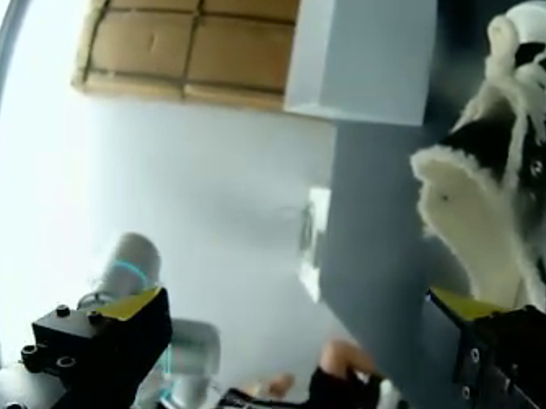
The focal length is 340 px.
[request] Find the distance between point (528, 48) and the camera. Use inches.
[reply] That's 6.0 in.
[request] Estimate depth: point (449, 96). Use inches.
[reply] It's 13.5 in away.
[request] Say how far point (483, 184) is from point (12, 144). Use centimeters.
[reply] About 205.8 cm, straight-line.
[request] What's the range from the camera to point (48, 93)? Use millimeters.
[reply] Roughly 1480 mm.
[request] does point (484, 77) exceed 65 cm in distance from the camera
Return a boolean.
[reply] false
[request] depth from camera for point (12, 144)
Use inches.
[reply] Its depth is about 58.2 in.
